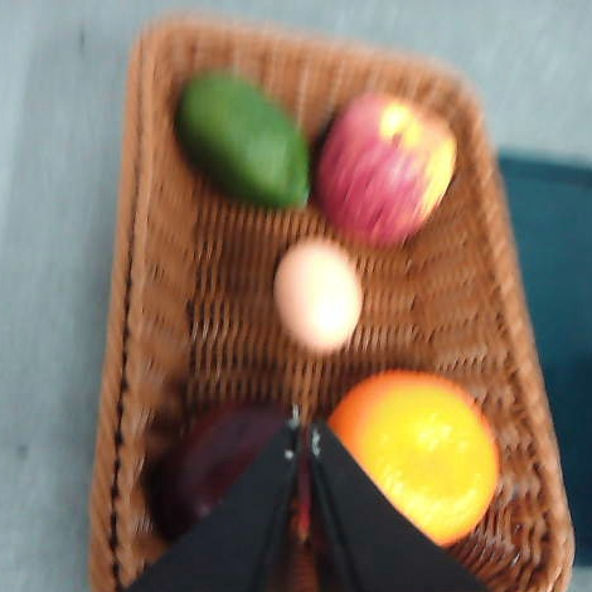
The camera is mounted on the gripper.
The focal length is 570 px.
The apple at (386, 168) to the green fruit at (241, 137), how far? roughly 3 inches
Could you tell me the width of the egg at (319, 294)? roughly 2 inches
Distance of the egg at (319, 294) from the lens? roughly 11 inches
